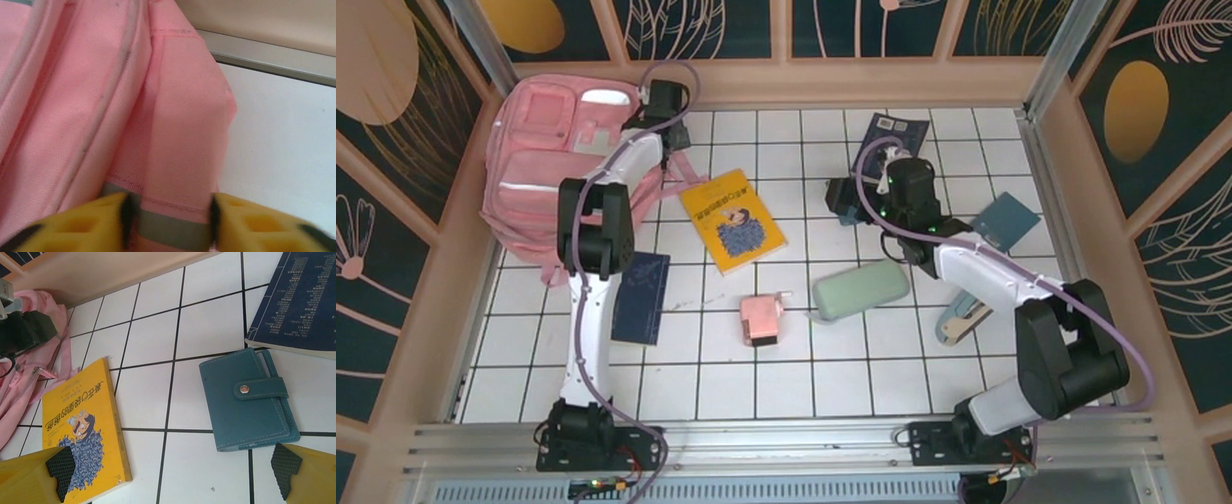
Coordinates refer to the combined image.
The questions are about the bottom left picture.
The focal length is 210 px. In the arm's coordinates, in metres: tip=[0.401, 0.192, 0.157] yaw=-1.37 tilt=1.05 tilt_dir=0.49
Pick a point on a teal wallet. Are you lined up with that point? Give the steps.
Teal wallet: pixel (252, 404)
Going straight down, the gripper lands at: (237, 478)
Offset right in the picture ≈ 0.029 m
Offset up in the picture ≈ 0.067 m
Picture right, in the arm's axes = (cos(yaw), sin(yaw)) = (cos(-1.37), sin(-1.37)) = (0.199, -0.980)
Picture up, in the arm's axes = (-sin(yaw), cos(yaw)) = (0.980, 0.199)
Move = offset right × picture right + offset up × picture up = 0.029 × (0.199, -0.980) + 0.067 × (0.980, 0.199) = (0.071, -0.015) m
Goal = tip + move = (0.401, 0.192) + (0.071, -0.015) = (0.472, 0.177) m
Distance to move = √(0.071² + (-0.015)²) = 0.073 m
Lined up (within 0.02 m)? 0.073 ≥ 0.02, so no
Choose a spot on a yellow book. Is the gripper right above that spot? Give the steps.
Yellow book: pixel (84, 430)
Going straight down, the gripper lands at: (237, 478)
Offset right in the picture ≈ -0.209 m
Offset up in the picture ≈ 0.073 m
Picture right, in the arm's axes = (cos(yaw), sin(yaw)) = (cos(-1.37), sin(-1.37)) = (0.199, -0.980)
Picture up, in the arm's axes = (-sin(yaw), cos(yaw)) = (0.980, 0.199)
Move = offset right × picture right + offset up × picture up = -0.209 × (0.199, -0.980) + 0.073 × (0.980, 0.199) = (0.030, 0.219) m
Goal = tip + move = (0.401, 0.192) + (0.030, 0.219) = (0.431, 0.411) m
Distance to move = √(0.030² + 0.219²) = 0.221 m
Lined up (within 0.02 m)? 0.221 ≥ 0.02, so no
